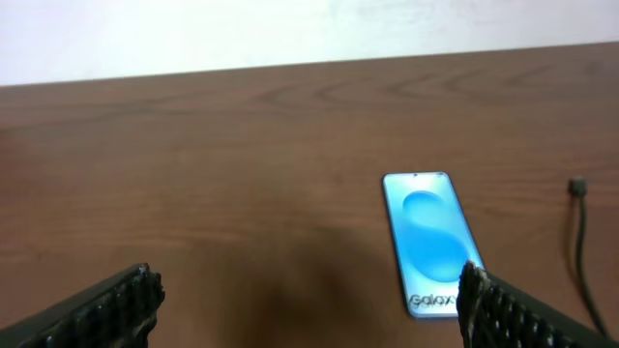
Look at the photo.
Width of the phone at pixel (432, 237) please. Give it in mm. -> 76 mm
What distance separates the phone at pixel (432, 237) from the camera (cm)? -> 30.1 cm
